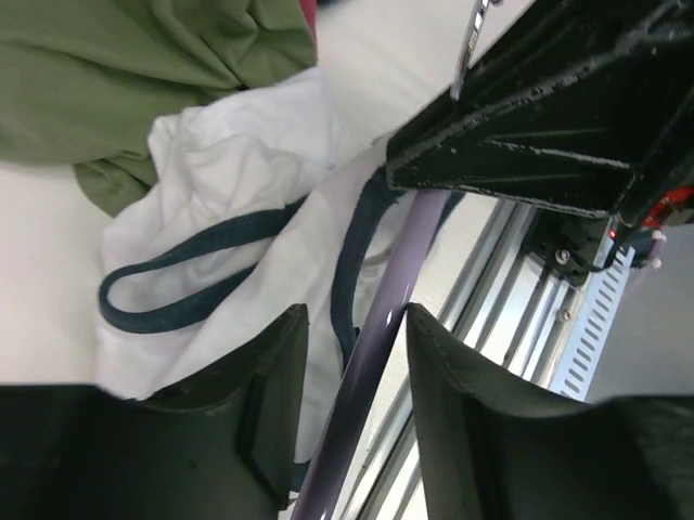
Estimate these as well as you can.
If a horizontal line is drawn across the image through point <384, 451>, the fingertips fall above it.
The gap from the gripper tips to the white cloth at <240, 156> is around 14 cm.
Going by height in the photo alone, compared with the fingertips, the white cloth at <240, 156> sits higher.
